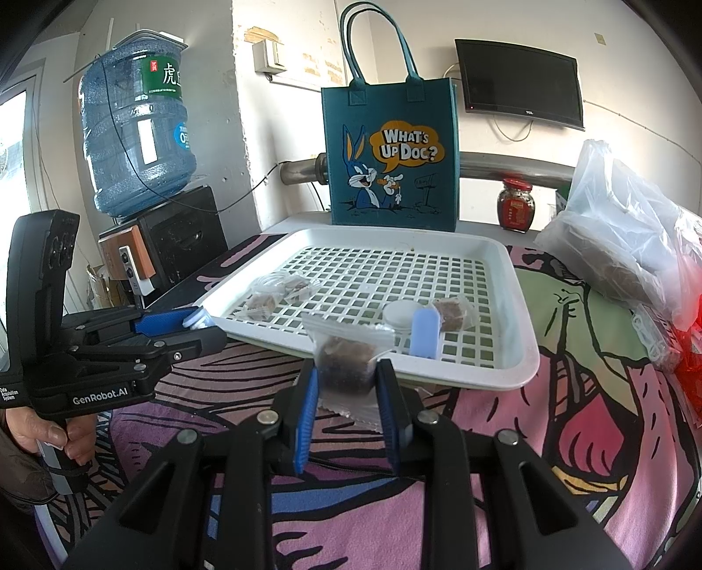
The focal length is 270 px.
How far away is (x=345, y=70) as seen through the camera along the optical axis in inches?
32.94

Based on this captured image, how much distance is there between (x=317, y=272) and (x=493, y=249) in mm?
231

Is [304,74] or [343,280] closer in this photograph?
[343,280]

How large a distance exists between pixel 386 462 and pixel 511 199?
0.502 metres

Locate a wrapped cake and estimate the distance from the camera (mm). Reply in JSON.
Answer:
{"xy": [452, 314], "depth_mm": 212}

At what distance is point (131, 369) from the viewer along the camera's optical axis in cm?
9.8

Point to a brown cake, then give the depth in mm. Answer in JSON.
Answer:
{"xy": [347, 362], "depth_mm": 110}

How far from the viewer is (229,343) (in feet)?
0.831

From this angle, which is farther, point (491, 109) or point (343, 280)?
point (491, 109)

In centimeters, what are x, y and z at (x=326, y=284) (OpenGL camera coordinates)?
(-2.5, 1.3, -31.3)

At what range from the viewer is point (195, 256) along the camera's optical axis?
511mm

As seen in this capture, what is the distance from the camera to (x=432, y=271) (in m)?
0.314

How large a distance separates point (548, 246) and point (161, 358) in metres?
0.487

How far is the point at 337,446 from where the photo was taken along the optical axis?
15.5 cm

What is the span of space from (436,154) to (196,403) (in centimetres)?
49.9

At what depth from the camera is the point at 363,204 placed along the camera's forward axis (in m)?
0.520

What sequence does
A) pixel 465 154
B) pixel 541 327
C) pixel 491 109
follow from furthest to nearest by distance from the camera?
pixel 491 109, pixel 465 154, pixel 541 327

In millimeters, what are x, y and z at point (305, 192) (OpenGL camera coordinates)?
(-124, 303, -742)

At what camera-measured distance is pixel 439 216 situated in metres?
0.465

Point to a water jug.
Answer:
(136, 127)
